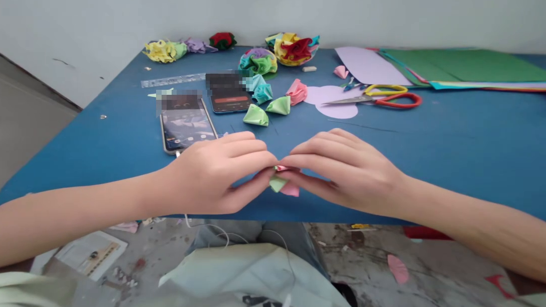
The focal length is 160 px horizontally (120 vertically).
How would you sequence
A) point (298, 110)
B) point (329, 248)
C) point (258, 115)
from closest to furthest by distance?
point (258, 115) → point (298, 110) → point (329, 248)

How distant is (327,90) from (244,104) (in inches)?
7.73

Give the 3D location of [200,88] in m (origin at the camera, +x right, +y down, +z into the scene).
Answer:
(-0.153, -0.184, 0.308)

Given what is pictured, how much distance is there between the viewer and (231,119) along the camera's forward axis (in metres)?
0.269

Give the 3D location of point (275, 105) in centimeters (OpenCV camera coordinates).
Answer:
(0.4, -10.7, 26.9)

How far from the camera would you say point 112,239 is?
2.504ft

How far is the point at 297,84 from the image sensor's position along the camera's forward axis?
0.298m

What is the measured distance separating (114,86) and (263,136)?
35.8 cm

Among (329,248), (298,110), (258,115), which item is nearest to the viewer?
(258,115)

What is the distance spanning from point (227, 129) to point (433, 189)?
25.1 cm

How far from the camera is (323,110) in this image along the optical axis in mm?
320

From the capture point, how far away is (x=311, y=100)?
0.332m

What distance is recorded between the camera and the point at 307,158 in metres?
0.132

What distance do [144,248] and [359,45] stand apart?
1.505 meters

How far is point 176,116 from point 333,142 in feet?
0.799

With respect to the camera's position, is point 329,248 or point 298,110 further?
point 329,248

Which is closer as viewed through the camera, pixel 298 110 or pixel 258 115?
pixel 258 115

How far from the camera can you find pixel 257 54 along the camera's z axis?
0.331 meters

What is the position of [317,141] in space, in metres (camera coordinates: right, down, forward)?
(0.035, -0.013, 0.134)

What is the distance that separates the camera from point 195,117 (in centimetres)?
24.4

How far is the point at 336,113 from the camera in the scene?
1.051 feet

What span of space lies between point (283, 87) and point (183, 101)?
215 millimetres
